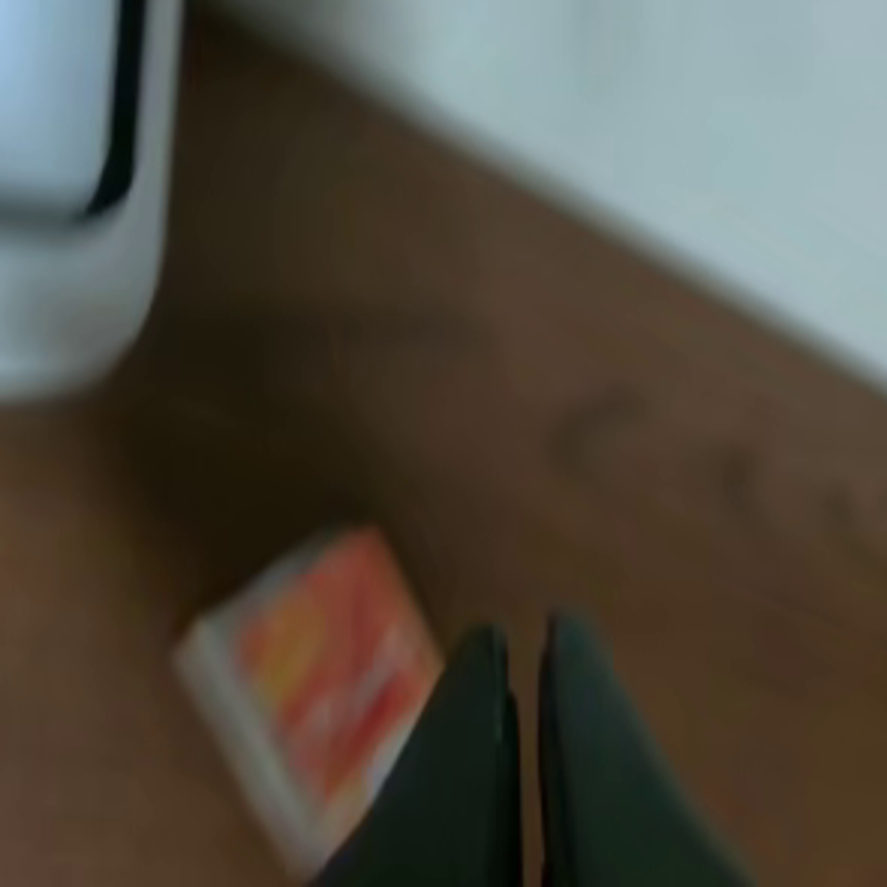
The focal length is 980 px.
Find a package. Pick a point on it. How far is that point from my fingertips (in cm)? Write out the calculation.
Where the fingertips would meet: at (506, 699), depth ≈ 9.5 cm
Package: at (308, 662), depth ≈ 27.4 cm
Ahead = object depth - fingertip depth = 27.4 - 9.5 = 17.9 cm
Right of the fingertips ≈ -5.6 cm
Down from the fingertips ≈ 5.6 cm
Straight-line distance = √(ahead² + right² + down²) = √(17.9² + (-5.6)² + 5.6²) = 19.6 cm
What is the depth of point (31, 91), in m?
0.195
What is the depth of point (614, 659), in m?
0.356
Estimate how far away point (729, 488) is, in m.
0.414
